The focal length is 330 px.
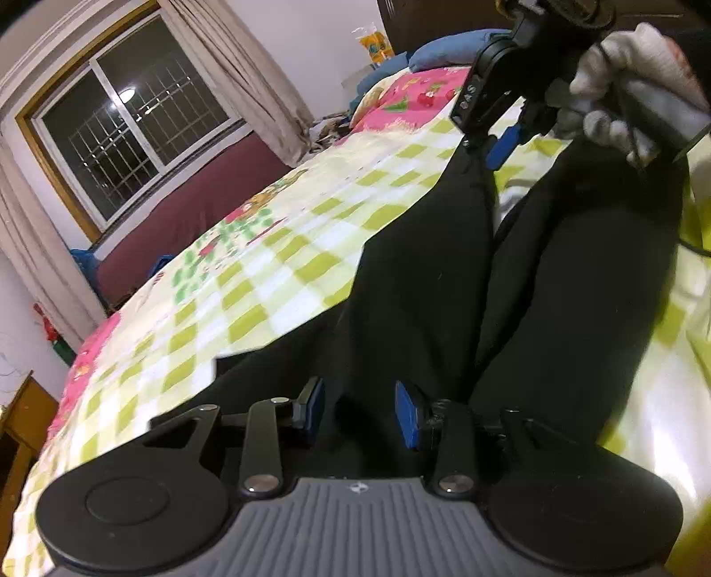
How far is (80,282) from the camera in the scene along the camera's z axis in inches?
67.54

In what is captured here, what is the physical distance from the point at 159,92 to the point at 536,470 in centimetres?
279.8

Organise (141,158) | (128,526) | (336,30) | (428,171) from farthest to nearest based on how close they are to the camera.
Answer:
(141,158) → (336,30) → (428,171) → (128,526)

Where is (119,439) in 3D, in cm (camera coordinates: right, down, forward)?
(-31.0, 16.7, 32.6)

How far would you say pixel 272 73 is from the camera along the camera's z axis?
1.806 meters

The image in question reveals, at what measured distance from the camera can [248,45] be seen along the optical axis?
1642 millimetres

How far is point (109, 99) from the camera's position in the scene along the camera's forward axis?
5.213 ft

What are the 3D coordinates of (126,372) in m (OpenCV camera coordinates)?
(-0.395, 0.106, 0.460)

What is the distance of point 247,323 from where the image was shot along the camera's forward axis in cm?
38.9

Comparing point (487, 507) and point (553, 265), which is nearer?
point (487, 507)

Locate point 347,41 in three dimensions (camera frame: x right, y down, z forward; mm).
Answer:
(-76, -1757, 1655)

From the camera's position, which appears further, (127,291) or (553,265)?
(127,291)

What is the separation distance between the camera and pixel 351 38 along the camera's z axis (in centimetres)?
160.5

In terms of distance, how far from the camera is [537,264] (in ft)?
0.638

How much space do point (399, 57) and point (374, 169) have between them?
77.6cm

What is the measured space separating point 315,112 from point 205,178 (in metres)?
0.905

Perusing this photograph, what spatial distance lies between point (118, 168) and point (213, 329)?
7.994 ft

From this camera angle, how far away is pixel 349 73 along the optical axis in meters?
1.935

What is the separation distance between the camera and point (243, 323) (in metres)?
0.394

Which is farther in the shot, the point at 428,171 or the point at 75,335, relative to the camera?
the point at 75,335

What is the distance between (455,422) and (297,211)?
0.633 meters

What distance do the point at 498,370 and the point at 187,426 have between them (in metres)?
0.144

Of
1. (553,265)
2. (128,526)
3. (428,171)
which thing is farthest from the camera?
(428,171)
